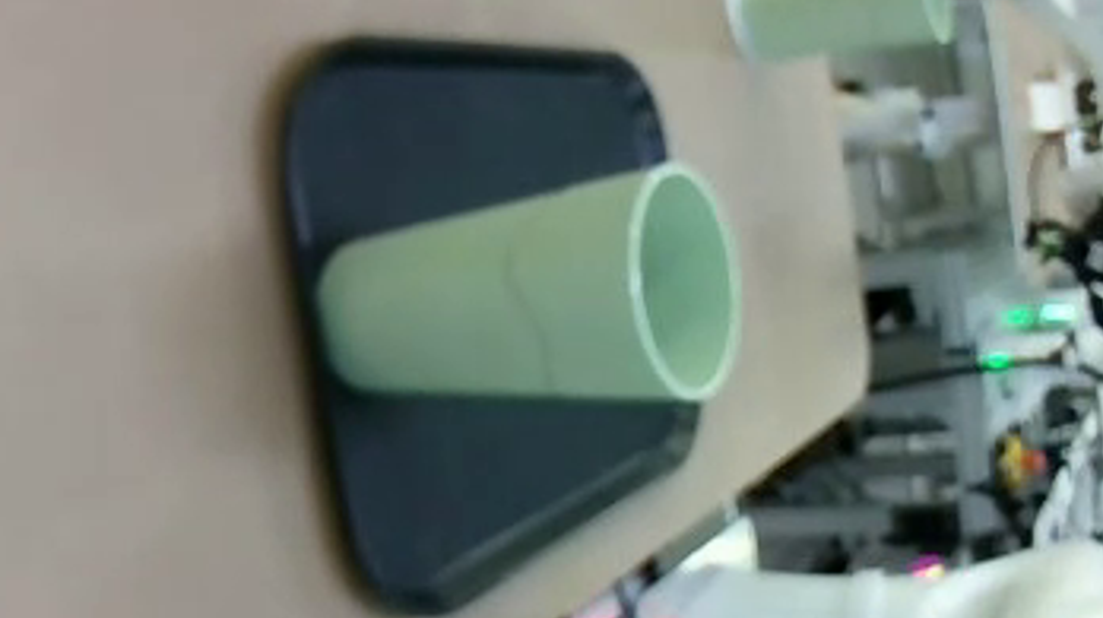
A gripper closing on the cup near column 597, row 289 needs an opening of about 7 centimetres.
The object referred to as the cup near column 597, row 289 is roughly 17 centimetres long.
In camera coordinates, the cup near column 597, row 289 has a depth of 39 centimetres.
